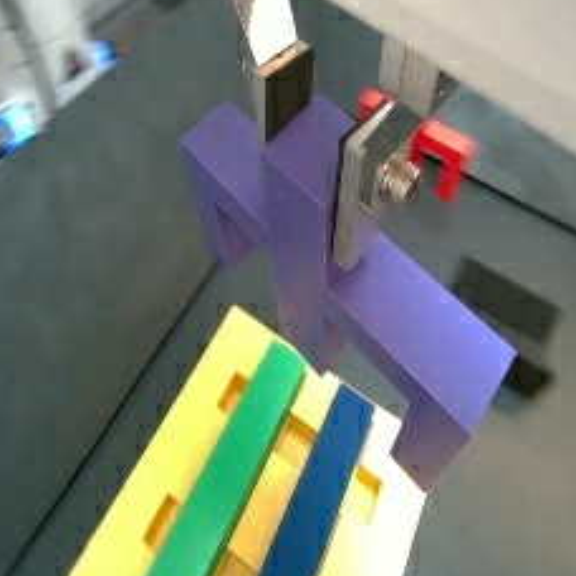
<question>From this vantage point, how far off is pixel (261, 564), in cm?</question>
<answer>31.8</answer>
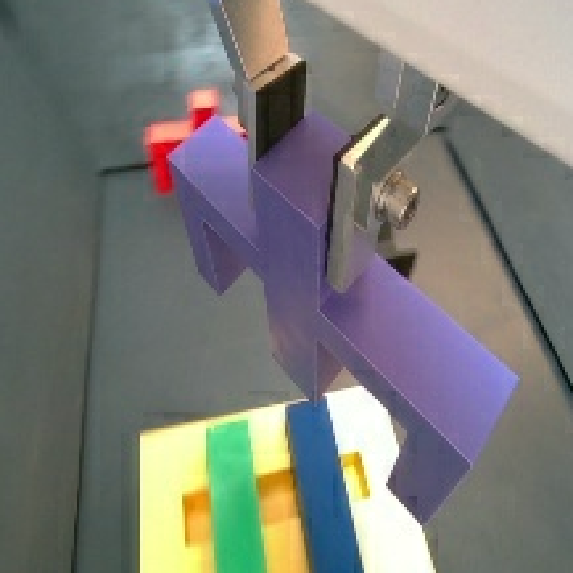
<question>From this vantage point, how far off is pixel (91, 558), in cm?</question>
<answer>36.7</answer>
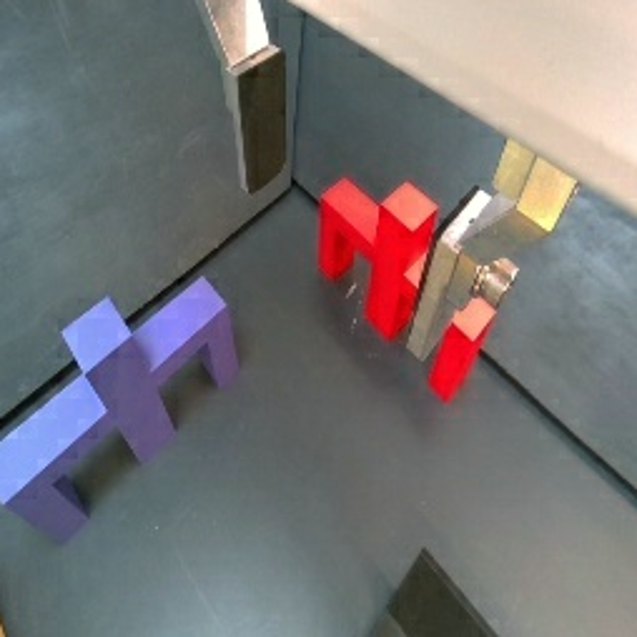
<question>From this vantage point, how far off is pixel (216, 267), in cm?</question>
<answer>39.0</answer>
